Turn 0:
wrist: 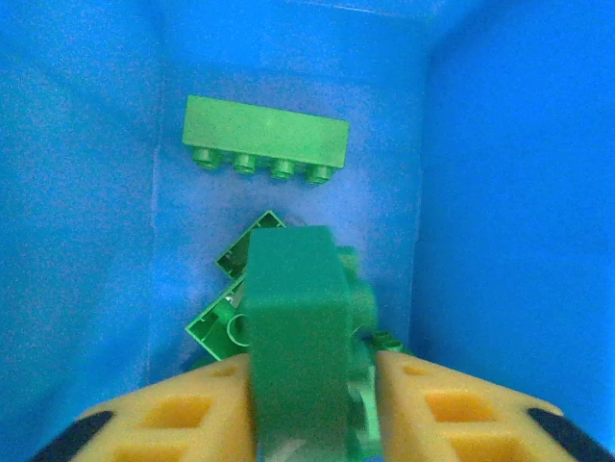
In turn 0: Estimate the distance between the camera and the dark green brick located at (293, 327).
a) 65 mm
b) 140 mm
a
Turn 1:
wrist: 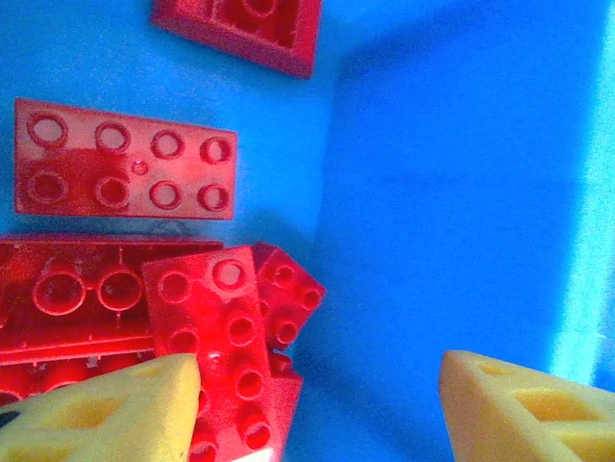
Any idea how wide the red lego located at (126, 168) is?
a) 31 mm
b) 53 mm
a
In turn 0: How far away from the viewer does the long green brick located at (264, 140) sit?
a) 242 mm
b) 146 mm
b
